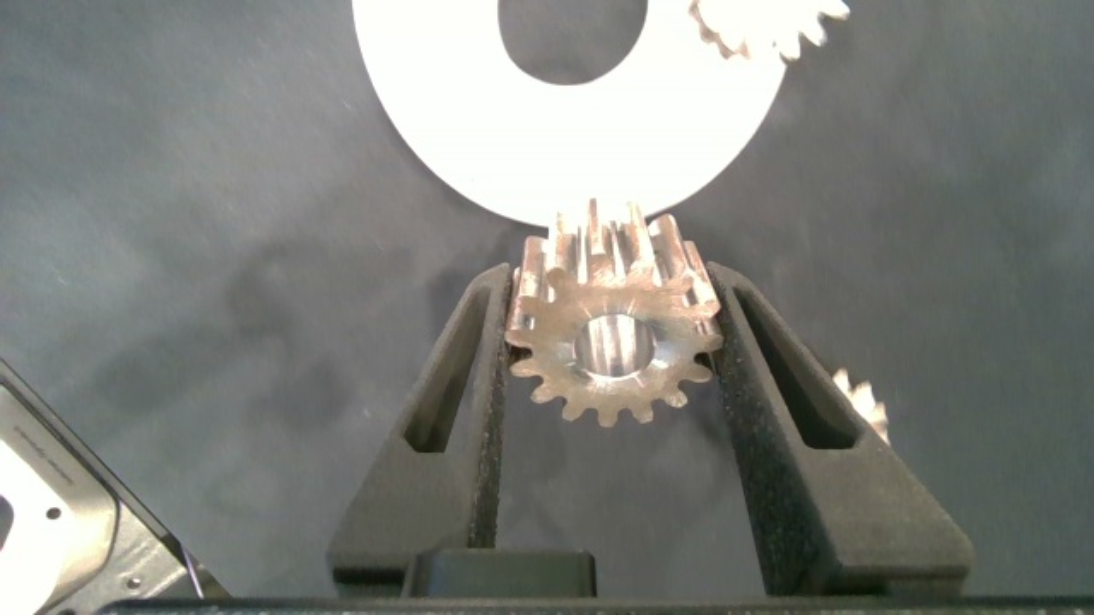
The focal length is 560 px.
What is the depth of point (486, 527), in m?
0.077
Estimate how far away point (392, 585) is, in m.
0.063
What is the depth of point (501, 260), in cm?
20.3
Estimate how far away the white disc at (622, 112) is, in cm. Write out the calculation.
Real size ≈ 12.6 cm
Edge pixels: (388, 112), (764, 112)
Size in the image = 764 − 388 = 376 px
Distance from the camera = focal length × real size / size in the image = 560 × 12.6 / 376 = 18.8 cm
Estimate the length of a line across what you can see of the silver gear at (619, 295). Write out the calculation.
Real size ≈ 4.6 cm
Edge pixels: (601, 424), (633, 206)
Size in the image = √((633 − 601)² + (424 − 206)²) = 220 px
